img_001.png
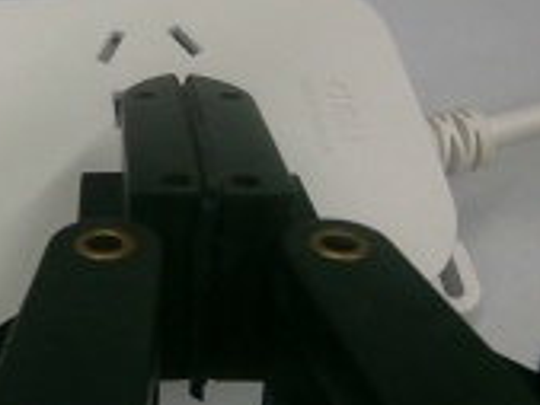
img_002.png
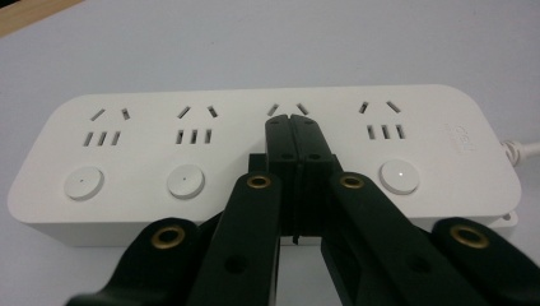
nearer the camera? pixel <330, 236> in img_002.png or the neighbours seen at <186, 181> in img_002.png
pixel <330, 236> in img_002.png
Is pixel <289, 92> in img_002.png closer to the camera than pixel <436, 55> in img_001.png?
Yep
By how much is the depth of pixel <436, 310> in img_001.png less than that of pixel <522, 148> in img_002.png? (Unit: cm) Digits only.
5.4
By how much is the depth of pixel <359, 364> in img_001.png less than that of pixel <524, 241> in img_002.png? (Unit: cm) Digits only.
6.0
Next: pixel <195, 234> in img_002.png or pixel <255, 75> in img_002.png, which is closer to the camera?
pixel <195, 234> in img_002.png
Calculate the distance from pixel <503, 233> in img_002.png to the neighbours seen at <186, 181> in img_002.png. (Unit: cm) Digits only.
14.2
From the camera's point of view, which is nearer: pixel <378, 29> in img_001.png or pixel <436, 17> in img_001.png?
pixel <378, 29> in img_001.png
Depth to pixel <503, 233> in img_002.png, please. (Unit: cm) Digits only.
12.4
